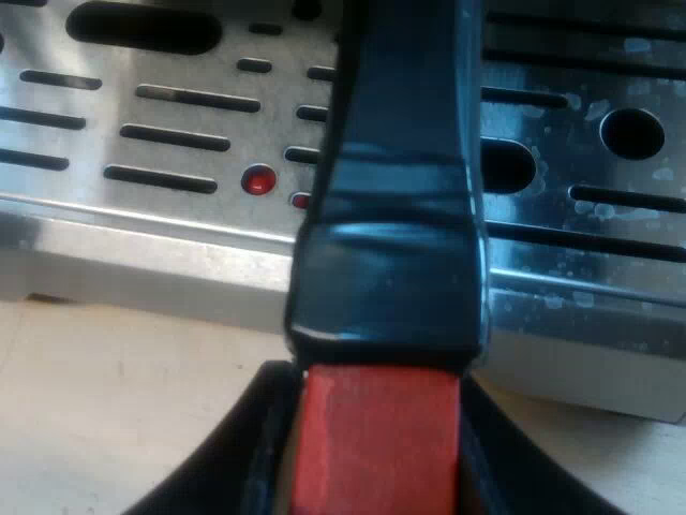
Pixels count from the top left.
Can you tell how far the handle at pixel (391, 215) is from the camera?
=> Close to 9.2 centimeters.
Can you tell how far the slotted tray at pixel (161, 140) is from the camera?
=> Close to 21.5 centimeters.
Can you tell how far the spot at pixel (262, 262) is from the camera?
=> Close to 19.7 centimeters.
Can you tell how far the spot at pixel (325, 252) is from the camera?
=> Close to 9.1 centimeters.
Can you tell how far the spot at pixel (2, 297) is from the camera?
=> Close to 24.8 centimeters.
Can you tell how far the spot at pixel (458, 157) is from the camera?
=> Close to 9.6 centimeters.
